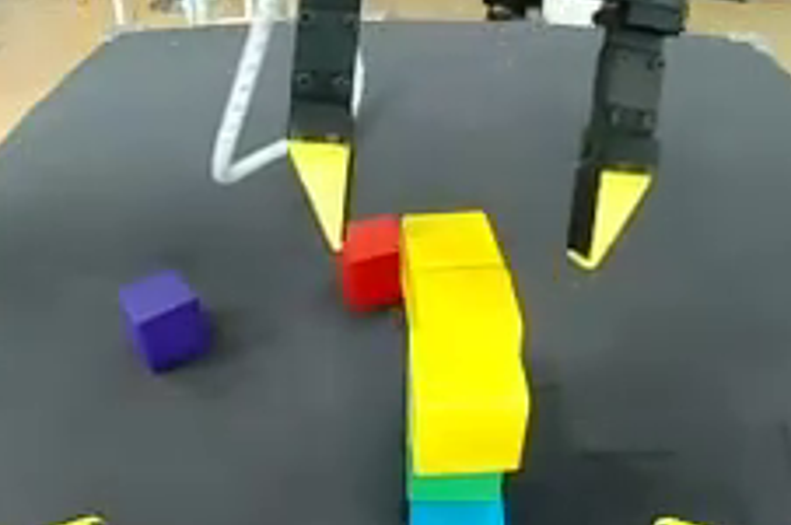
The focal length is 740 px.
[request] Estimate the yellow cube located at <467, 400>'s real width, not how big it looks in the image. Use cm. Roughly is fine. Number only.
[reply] 3
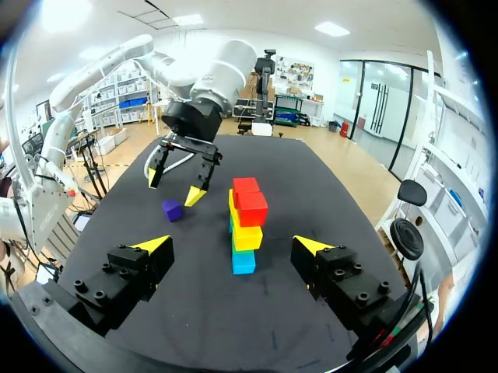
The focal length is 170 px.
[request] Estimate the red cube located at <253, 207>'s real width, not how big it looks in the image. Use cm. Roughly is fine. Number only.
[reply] 3
